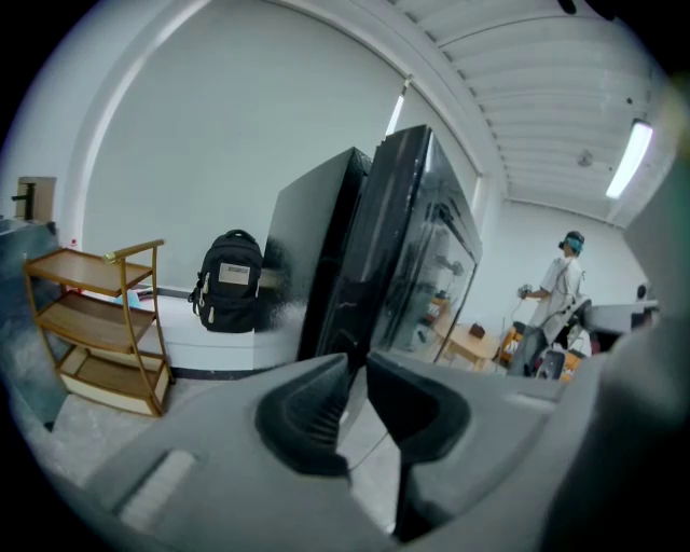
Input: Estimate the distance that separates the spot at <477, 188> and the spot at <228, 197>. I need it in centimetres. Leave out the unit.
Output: 313.4
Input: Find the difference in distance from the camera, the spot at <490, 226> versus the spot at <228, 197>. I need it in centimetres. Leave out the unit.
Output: 152.8
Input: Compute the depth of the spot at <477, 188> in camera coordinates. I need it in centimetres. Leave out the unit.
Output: 201.9
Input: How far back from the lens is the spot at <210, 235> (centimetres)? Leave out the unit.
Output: 69.4
